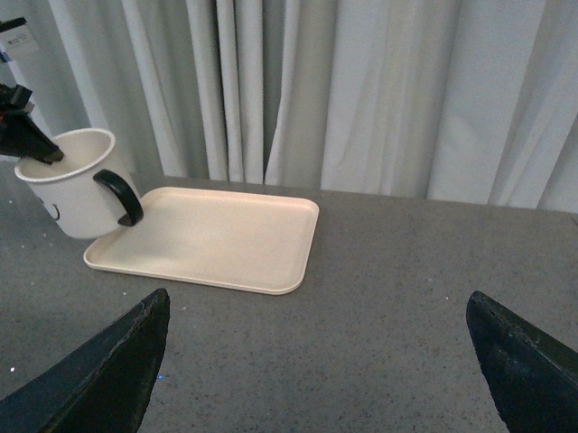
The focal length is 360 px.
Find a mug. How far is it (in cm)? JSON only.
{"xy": [87, 191], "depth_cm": 38.3}
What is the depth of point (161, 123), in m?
0.664
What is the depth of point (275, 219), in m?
0.589
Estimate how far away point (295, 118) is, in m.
0.626
